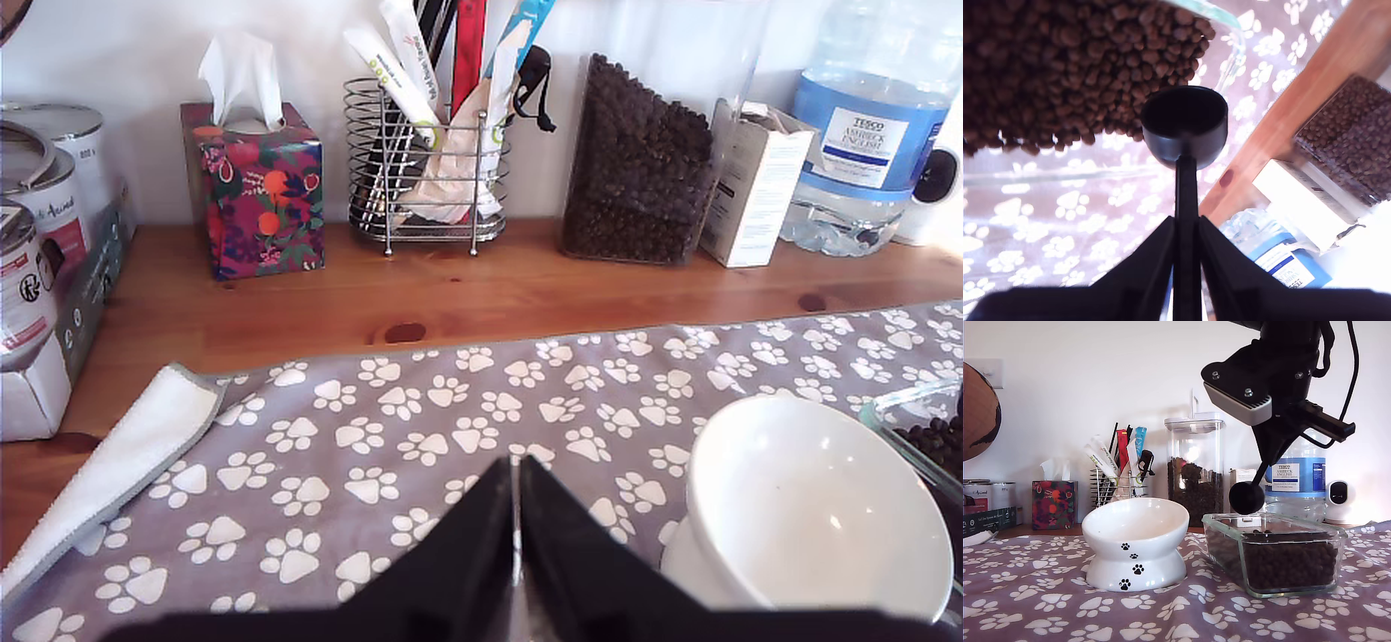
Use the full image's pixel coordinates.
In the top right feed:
The surface at 1247,93 has a depth from the camera of 33.1 centimeters.
In the comparison between the surface at 1000,249 and the brown cat food seen at 1064,66, the closer to the camera is the brown cat food seen at 1064,66.
The distance from the camera to the surface at 1338,157 comes out to 42.7 centimeters.
Looking at the surface at 1001,38 and the black spoon seen at 1184,123, what sits nearer the lens is the surface at 1001,38.
